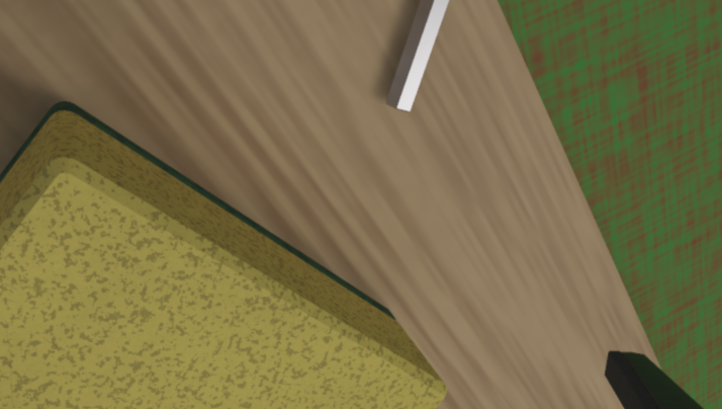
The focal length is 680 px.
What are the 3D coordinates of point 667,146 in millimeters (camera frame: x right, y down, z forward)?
(98, -18, 219)

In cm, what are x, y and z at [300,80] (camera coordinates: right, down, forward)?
(-1.4, -3.0, 16.3)

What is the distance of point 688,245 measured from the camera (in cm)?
24.2

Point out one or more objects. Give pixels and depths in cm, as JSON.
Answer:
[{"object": "sponge", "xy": [150, 321], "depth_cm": 13.0}]

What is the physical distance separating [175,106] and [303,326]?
5.8 centimetres

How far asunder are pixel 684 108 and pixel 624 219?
0.127ft

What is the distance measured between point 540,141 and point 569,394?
0.342 feet

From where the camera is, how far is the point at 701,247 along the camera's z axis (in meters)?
0.24

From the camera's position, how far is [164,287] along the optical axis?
0.421 feet

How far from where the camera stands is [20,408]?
0.13m

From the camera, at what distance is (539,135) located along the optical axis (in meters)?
0.20

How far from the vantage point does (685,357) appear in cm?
26.9

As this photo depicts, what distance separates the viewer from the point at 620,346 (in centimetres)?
24.8

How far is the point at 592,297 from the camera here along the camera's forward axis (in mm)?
232

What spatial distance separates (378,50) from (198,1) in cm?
4.5
